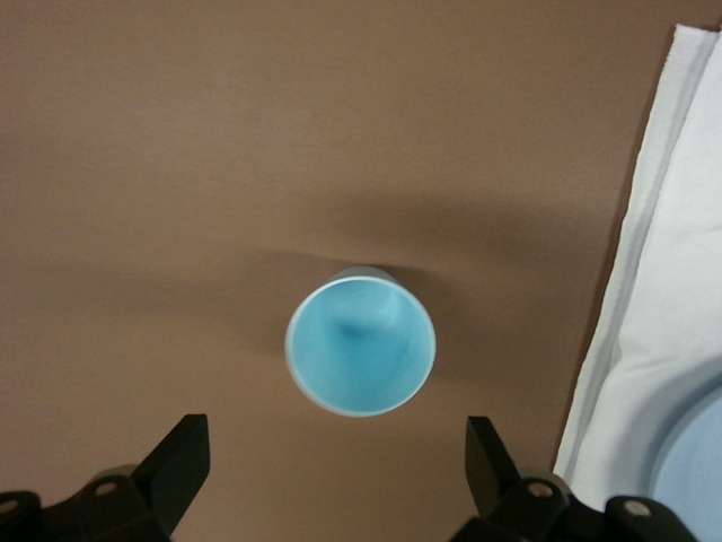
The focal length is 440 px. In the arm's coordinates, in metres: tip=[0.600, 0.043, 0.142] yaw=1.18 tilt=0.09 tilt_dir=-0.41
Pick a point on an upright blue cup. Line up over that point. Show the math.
Upright blue cup: at (361, 347)
Spot straight below the gripper: (350, 326)
Error right in the image: about 0.007 m
Error up in the image: about -0.012 m
Image right, in the arm's axes = (cos(yaw), sin(yaw)) = (cos(1.18), sin(1.18)) = (0.381, 0.925)
Image up, in the arm's axes = (-sin(yaw), cos(yaw)) = (-0.925, 0.381)
Move = error right * image right + error up * image up = 0.007 * (0.381, 0.925) + (-0.012) * (-0.925, 0.381) = (0.014, 0.002) m
Goal = tip + move = (0.600, 0.043) + (0.014, 0.002) = (0.614, 0.045) m
Distance to move = sqrt(0.014^2 + 0.002^2) = 0.014 m
Lined up before the move (within 0.02 m)? 0.014 < 0.02, so yes
